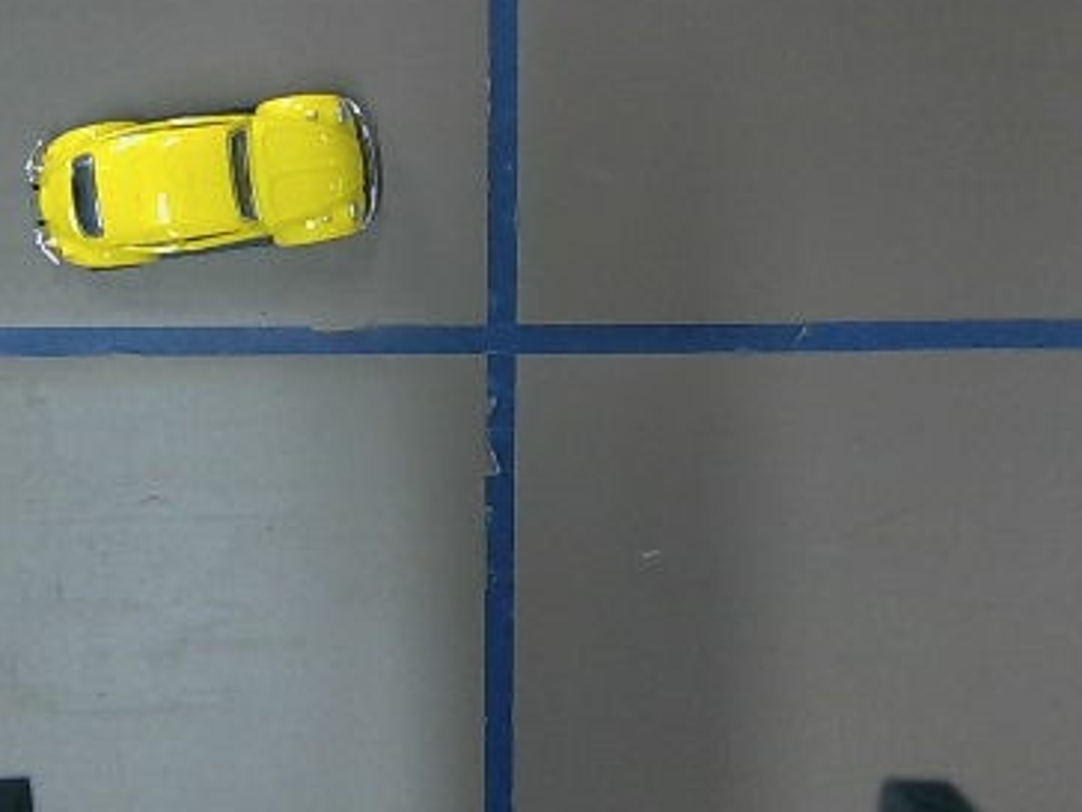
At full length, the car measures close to 0.111 m.
